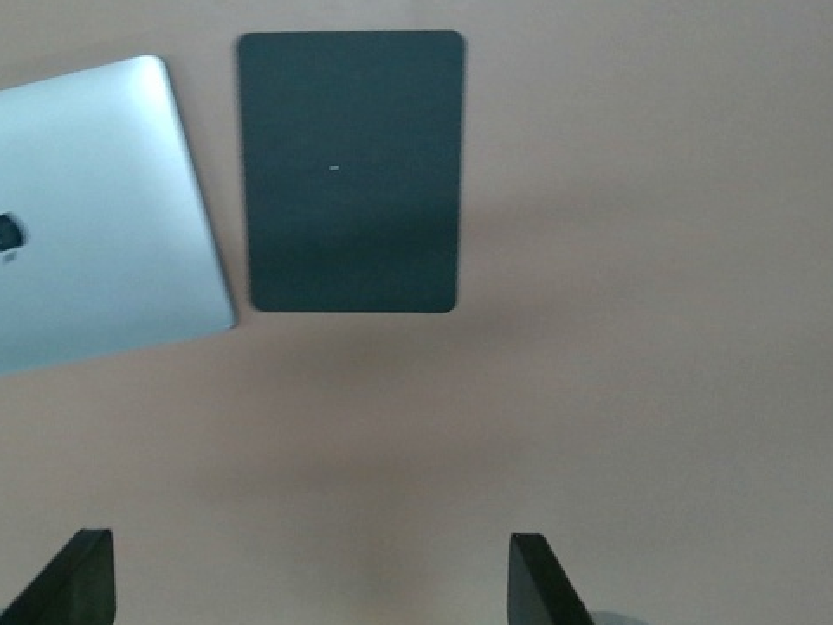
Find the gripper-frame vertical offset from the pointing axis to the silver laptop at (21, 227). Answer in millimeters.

up by 83

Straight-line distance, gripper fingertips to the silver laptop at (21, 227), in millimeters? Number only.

433

